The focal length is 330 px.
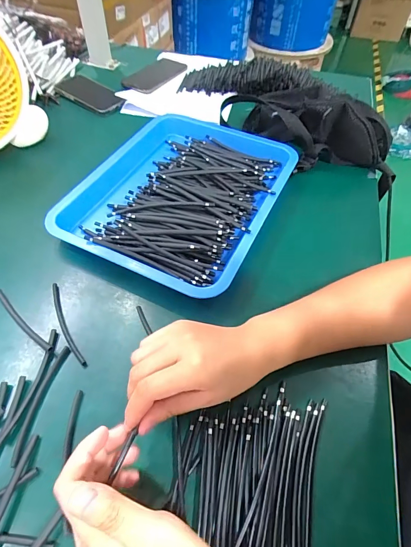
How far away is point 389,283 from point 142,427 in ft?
0.904

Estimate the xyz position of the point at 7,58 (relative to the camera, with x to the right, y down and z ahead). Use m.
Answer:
(-0.295, -0.320, 0.486)

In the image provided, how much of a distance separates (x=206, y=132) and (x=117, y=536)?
0.555 metres

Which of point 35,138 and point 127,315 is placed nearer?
point 127,315

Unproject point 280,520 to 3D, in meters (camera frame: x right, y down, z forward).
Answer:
(0.061, 0.201, 0.266)

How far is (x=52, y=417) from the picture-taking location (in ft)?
1.044

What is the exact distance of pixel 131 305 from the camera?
1.264ft

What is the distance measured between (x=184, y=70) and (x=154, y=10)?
108.2 cm

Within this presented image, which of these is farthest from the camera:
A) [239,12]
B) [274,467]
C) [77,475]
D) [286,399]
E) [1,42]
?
[239,12]

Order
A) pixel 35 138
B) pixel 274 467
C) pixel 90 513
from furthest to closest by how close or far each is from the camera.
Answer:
pixel 35 138
pixel 274 467
pixel 90 513

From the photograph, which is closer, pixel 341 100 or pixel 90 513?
pixel 90 513

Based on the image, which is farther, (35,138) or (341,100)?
(35,138)

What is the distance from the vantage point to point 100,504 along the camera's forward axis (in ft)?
0.618

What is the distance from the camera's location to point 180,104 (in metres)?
0.700

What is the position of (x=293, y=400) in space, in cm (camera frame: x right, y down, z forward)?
(8.9, 12.7, 32.8)

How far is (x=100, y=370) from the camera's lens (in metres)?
0.349

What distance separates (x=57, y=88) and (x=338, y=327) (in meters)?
0.698

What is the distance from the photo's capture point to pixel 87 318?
1.243 feet

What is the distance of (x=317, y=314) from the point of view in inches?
13.00

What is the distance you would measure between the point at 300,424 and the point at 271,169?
0.388 m

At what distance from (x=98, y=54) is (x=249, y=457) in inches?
34.04

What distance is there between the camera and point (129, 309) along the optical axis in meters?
0.384

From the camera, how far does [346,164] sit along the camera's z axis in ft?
1.829
